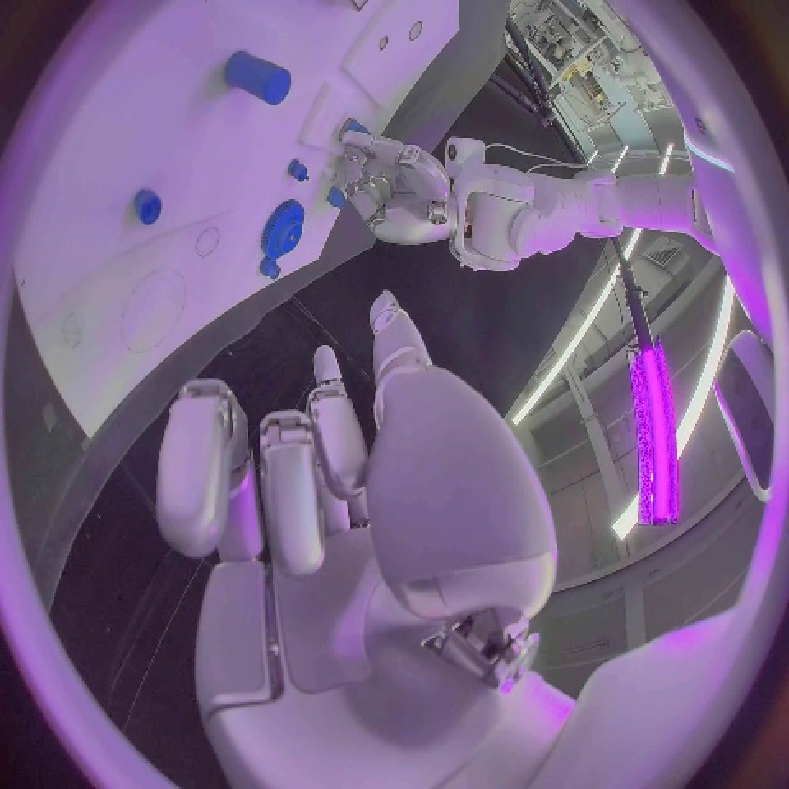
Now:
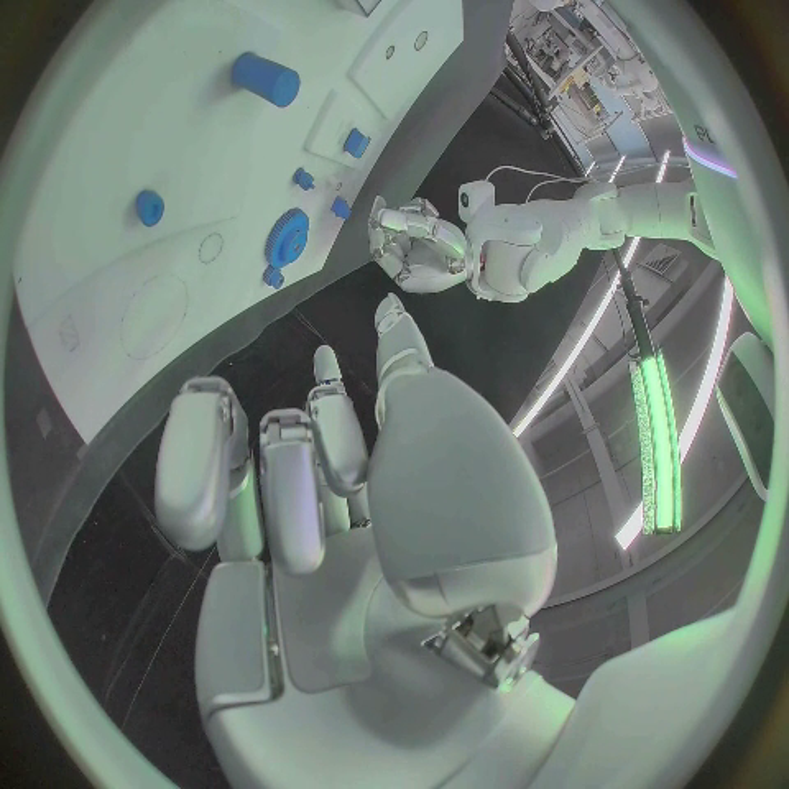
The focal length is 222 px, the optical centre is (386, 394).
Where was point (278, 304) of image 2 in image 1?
[276, 294]
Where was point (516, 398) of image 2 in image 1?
[515, 385]
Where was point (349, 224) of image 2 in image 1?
[345, 213]
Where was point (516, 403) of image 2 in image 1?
[515, 390]
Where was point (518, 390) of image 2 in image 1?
[517, 377]
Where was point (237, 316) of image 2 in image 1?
[235, 306]
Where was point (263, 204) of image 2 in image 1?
[259, 197]
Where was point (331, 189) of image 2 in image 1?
[326, 180]
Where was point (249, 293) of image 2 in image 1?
[246, 284]
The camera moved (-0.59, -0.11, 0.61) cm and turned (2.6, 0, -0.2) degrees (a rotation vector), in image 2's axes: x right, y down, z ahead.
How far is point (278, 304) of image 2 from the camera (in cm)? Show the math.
In image 1: (276, 294)
Lens distortion: too large to triangulate
Estimated depth ≈ 31.8 cm
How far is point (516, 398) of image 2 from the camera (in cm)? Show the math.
In image 1: (515, 385)
Lens distortion: too large to triangulate
Estimated depth ≈ 120.6 cm
